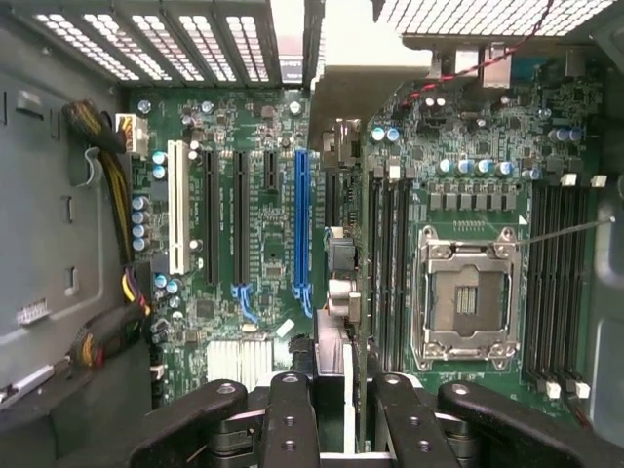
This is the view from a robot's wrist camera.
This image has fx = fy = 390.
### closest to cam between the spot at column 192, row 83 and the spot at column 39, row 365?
the spot at column 39, row 365

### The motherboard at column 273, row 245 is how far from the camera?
262 millimetres

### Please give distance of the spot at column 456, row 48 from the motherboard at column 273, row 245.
168 millimetres

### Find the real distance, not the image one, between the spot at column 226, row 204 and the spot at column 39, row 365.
136 millimetres

